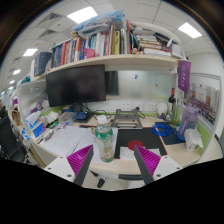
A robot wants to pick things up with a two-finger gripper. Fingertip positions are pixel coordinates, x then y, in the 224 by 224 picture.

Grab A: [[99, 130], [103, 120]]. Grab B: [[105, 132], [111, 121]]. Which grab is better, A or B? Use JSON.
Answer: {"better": "A", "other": "slips"}

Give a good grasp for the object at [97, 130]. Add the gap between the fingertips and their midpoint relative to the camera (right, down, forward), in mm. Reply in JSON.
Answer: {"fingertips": [[94, 127], [110, 125]], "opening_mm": 52, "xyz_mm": [-30, 47, 275]}

